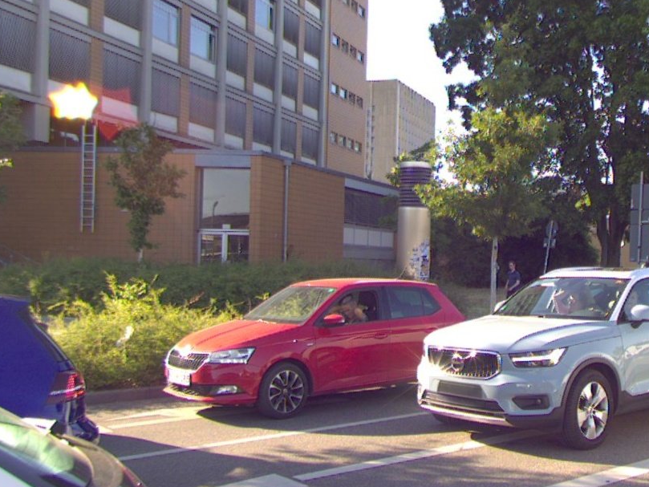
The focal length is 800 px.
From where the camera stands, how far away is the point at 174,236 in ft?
94.4

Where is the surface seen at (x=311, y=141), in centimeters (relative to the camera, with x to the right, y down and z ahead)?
(-78, -710, 5869)

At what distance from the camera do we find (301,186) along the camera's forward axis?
3018 centimetres

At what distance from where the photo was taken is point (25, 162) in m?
30.8

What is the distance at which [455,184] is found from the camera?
16022mm

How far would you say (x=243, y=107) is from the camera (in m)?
50.1

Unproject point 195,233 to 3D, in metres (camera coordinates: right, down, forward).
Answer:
(-4.43, -0.30, 28.68)

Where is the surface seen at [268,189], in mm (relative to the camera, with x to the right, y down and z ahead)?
(-1862, -1773, 28198)

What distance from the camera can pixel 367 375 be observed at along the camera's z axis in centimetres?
925

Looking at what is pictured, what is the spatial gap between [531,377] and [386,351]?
9.63 ft

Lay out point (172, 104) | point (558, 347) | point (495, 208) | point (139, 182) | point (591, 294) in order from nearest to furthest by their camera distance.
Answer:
1. point (558, 347)
2. point (591, 294)
3. point (495, 208)
4. point (139, 182)
5. point (172, 104)

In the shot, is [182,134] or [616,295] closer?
[616,295]

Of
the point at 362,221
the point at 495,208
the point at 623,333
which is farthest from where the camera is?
the point at 362,221

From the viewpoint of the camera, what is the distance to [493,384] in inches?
267

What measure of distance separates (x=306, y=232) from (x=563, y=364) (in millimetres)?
24028

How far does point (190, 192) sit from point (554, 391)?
2314cm

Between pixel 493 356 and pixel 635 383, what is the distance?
1.60m

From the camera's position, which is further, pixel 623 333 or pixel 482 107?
pixel 482 107

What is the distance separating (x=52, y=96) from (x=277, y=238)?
13.7 m

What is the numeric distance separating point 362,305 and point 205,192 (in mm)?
20556

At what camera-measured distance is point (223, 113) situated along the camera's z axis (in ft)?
156

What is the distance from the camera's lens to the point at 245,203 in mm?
32144
